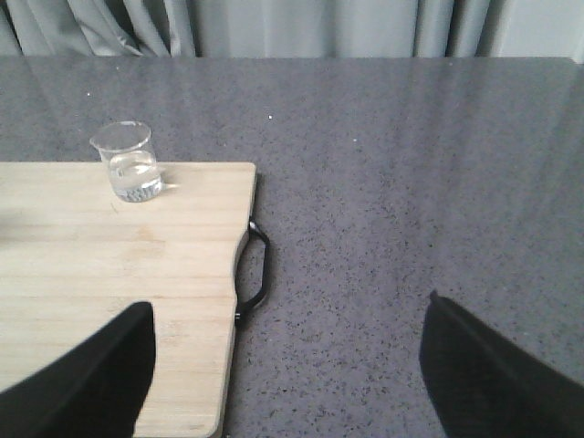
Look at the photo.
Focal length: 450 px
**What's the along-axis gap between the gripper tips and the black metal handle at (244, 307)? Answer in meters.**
It's 0.188 m.

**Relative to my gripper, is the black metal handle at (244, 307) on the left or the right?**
For the black metal handle at (244, 307), it's left.

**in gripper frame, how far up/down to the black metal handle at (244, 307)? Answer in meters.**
Move 0.115 m down.

